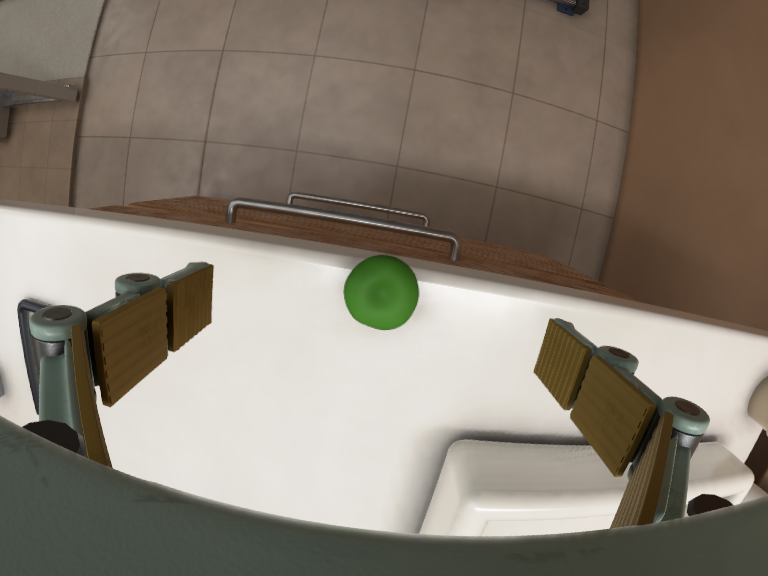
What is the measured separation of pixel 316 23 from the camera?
39.29 inches

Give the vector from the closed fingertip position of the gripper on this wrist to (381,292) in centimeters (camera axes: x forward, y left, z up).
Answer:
(7.6, 0.0, 1.4)

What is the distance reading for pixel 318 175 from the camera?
1120 millimetres

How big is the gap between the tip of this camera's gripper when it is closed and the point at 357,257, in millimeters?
115

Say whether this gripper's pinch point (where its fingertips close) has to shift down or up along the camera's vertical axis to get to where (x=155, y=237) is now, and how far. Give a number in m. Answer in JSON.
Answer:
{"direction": "up", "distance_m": 0.059}

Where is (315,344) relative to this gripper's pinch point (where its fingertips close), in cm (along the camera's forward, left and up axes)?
(11.5, 5.3, -2.9)

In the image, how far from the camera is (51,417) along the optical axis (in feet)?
0.221

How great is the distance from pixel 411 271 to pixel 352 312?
0.051 metres

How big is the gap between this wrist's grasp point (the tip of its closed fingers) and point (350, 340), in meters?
0.120

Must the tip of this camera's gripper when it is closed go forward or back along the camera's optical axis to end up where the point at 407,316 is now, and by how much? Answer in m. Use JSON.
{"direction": "forward", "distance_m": 0.080}

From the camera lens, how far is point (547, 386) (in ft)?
0.610

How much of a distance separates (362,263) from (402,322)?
0.050 metres

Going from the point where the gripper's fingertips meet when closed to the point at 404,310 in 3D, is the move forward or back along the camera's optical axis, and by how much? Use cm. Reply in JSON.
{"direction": "forward", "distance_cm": 7.6}

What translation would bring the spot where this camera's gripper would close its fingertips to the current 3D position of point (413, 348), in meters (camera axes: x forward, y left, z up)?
(0.117, -0.026, -0.032)

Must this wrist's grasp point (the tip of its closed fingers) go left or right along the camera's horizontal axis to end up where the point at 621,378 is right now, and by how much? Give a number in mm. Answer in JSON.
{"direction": "right", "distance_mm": 92}

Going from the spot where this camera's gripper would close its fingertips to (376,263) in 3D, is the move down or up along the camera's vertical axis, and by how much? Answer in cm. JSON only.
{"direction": "up", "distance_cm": 3.4}

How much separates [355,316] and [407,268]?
0.162ft

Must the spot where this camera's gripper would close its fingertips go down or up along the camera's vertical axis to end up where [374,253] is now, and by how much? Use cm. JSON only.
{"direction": "up", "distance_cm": 4.6}

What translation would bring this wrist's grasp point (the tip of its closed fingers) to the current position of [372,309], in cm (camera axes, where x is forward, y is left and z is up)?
(7.2, 0.6, 0.2)

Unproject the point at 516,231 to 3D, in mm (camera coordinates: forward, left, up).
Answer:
(1165, -406, 173)
